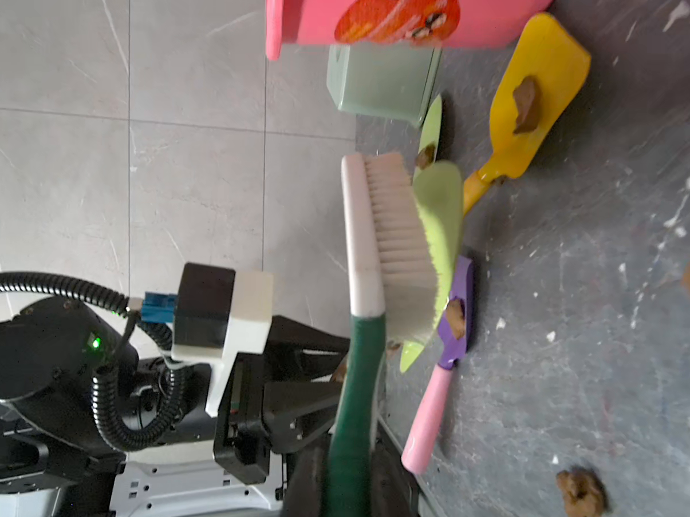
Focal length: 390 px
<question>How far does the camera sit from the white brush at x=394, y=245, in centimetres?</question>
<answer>I'd estimate 12.4 centimetres.</answer>
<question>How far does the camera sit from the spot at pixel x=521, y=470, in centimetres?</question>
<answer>I'd estimate 27.5 centimetres.</answer>
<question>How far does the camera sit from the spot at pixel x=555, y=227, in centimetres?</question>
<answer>I'd estimate 24.6 centimetres.</answer>
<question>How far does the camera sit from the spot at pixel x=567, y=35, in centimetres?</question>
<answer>I'd estimate 22.6 centimetres.</answer>
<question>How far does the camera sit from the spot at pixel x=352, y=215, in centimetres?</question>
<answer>I'd estimate 13.0 centimetres.</answer>
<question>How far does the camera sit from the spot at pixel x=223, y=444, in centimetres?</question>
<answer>I'd estimate 22.7 centimetres.</answer>
